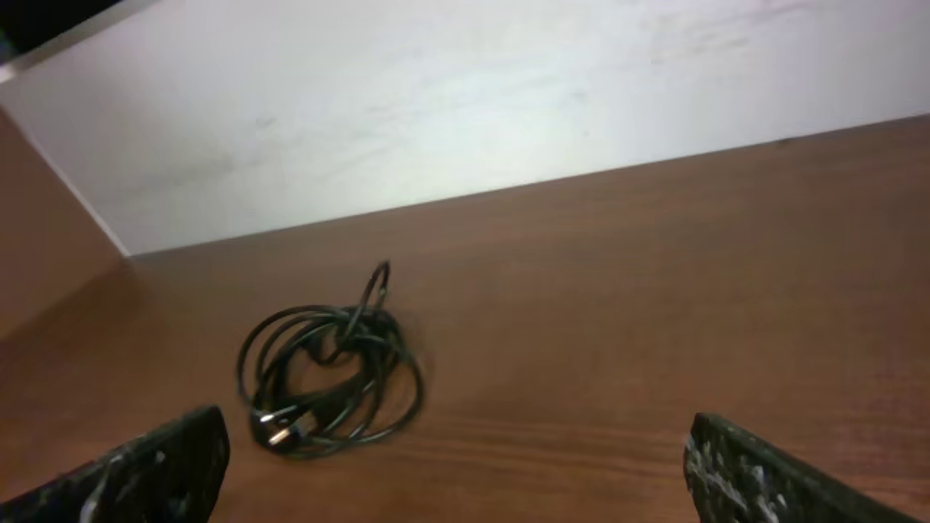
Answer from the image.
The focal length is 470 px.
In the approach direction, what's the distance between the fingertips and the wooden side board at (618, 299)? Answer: about 260 mm
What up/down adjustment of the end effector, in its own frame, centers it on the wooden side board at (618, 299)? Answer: down 115 mm
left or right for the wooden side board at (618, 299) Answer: right
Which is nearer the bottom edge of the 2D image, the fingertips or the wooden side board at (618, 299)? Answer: the fingertips
